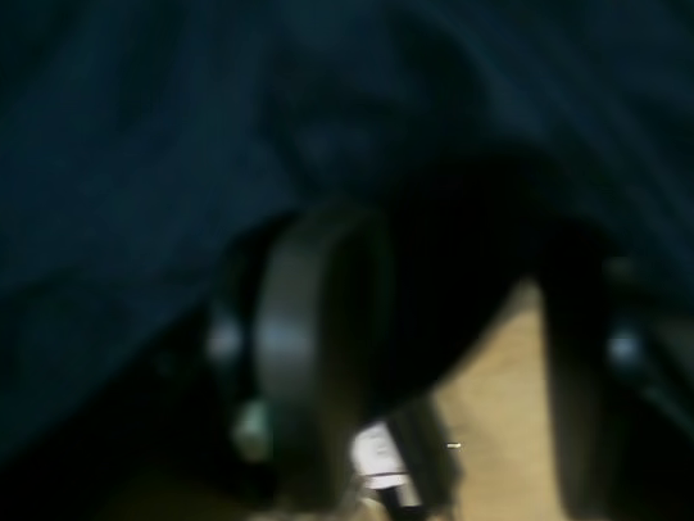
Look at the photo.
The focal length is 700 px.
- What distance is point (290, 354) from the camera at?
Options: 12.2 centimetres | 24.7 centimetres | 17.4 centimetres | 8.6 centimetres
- 8.6 centimetres
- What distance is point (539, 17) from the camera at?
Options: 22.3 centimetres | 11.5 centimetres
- 11.5 centimetres
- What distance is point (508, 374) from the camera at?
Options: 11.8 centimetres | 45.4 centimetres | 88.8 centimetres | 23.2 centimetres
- 88.8 centimetres
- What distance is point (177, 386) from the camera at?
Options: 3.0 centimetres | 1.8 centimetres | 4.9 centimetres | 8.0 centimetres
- 8.0 centimetres
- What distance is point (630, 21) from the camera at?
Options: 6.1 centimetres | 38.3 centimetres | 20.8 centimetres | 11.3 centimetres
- 11.3 centimetres
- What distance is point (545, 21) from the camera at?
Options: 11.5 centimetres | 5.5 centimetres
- 11.5 centimetres
